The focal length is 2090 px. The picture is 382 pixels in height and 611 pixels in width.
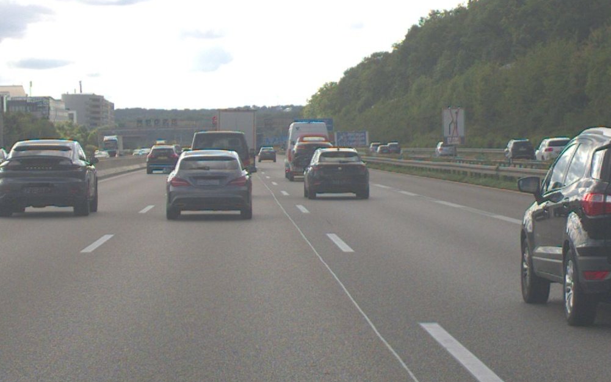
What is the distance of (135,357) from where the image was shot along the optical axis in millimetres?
14748

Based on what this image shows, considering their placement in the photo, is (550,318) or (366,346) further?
(550,318)

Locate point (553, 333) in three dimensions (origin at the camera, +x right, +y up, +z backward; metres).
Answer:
(1.97, -1.13, -16.74)

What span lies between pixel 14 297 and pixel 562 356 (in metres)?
7.37

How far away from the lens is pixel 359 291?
21055 mm

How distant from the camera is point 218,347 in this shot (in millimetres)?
15557

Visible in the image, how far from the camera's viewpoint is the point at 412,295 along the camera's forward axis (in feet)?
67.8

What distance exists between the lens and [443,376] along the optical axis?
44.5 feet

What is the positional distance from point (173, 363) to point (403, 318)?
4.14 m

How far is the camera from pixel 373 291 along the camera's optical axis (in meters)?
21.0

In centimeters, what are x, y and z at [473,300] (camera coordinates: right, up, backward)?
(160, -104, -1995)

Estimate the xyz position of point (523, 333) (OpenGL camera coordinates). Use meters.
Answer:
(1.74, -1.13, -16.75)

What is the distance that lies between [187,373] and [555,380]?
7.89 feet

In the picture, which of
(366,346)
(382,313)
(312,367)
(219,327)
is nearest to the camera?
(312,367)

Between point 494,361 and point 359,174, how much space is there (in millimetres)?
43361

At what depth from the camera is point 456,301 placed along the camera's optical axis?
64.9ft

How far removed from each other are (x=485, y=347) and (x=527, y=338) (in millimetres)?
712

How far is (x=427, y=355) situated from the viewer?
49.3 feet

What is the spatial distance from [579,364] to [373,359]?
1413 millimetres

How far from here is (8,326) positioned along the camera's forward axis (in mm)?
17231

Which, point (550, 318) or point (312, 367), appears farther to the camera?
point (550, 318)

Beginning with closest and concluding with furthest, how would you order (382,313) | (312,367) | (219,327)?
(312,367) → (219,327) → (382,313)

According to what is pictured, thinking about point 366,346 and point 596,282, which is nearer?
point 366,346
